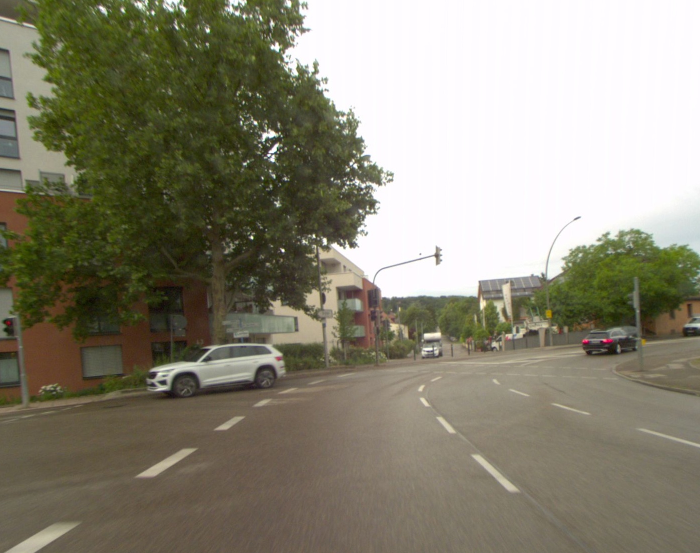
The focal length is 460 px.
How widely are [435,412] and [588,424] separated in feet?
10.4

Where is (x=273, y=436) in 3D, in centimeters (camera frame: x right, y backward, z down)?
(-141, -813, 294)

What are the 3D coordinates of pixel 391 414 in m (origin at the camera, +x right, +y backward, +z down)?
(0.95, -9.89, 3.10)

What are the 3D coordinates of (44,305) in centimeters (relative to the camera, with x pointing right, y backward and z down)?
(-1175, -1805, 119)

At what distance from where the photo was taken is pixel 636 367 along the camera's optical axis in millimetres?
18047

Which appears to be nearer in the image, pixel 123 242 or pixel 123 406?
pixel 123 406

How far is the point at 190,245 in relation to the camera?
2056 centimetres

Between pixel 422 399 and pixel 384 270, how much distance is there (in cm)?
1294

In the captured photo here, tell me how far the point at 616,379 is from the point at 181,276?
17.5 m

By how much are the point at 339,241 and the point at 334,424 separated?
8.71 meters

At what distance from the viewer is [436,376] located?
1850cm

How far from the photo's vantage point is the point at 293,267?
22914 mm

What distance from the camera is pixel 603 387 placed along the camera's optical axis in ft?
44.4

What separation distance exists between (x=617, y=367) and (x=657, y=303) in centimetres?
2826

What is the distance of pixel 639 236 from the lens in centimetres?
4347

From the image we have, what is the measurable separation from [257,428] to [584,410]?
7.08m

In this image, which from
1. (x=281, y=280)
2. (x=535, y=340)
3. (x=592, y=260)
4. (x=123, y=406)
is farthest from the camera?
(x=592, y=260)

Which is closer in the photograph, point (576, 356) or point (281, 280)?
point (281, 280)

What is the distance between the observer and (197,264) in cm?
2115

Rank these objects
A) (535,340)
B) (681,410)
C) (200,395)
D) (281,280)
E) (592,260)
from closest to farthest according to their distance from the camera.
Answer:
(681,410), (200,395), (281,280), (535,340), (592,260)

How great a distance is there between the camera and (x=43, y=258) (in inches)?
640

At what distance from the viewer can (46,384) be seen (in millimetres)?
20720

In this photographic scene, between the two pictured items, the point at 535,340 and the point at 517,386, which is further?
the point at 535,340
